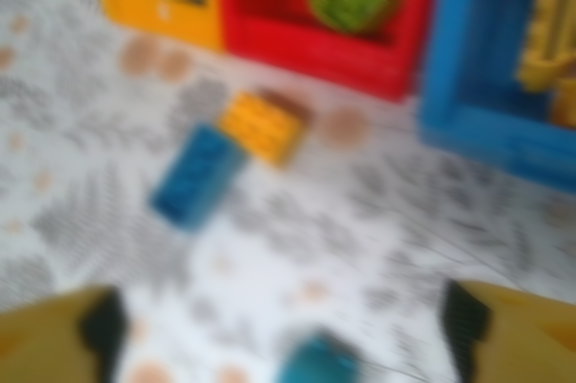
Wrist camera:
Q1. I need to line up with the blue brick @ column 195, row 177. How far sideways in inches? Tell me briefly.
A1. Should be 2.1 in left.

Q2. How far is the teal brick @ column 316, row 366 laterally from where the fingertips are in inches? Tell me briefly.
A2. Best guess: 0.7 in right.

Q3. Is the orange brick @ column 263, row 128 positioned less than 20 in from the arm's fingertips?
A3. yes

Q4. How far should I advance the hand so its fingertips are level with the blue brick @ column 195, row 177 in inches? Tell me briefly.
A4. Close to 6.3 in.

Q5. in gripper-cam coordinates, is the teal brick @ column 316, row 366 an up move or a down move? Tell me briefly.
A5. Down from the camera's view.

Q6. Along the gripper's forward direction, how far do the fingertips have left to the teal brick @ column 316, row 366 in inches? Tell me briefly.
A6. Close to 2.5 in.

